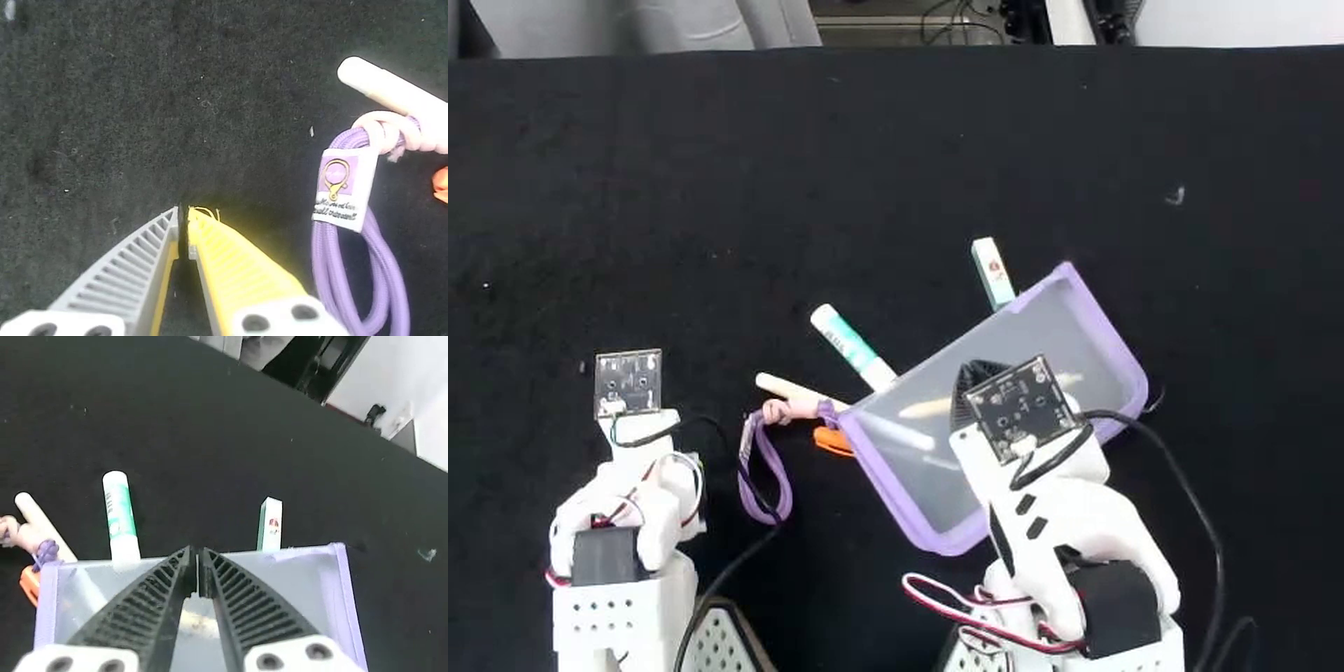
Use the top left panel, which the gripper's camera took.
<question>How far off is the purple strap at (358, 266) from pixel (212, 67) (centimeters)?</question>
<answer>11.8 cm</answer>
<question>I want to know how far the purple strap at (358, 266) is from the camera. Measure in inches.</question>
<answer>6.0 in</answer>
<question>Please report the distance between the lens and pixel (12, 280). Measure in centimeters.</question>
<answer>14.1 cm</answer>
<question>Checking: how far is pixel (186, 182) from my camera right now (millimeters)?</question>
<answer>150 mm</answer>
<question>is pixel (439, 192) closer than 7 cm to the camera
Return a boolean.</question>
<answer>false</answer>
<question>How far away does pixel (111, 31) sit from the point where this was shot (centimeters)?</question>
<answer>15.2 cm</answer>
